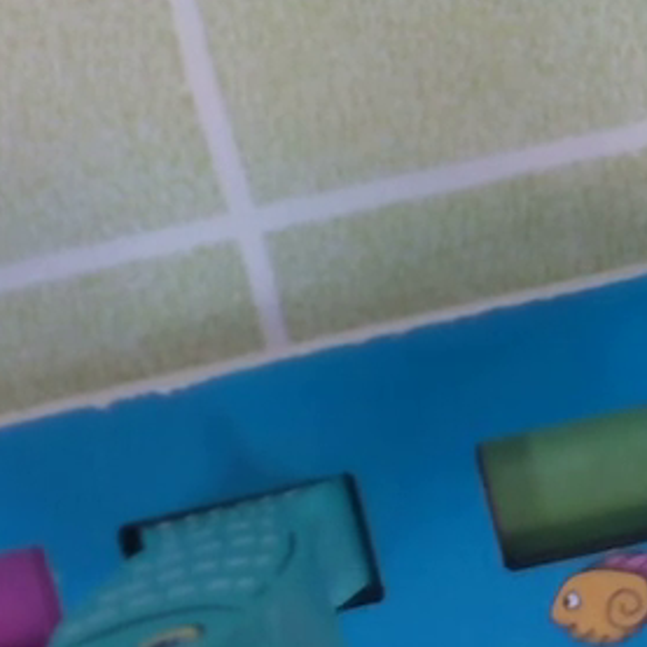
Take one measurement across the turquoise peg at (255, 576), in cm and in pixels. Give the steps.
Physical size: about 2.6 cm
Endpoints: (115, 576), (377, 576)
Apparent size = 377 - 115 = 262 px
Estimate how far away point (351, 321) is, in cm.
14.4
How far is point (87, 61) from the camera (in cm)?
14.2
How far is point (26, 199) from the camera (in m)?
0.143
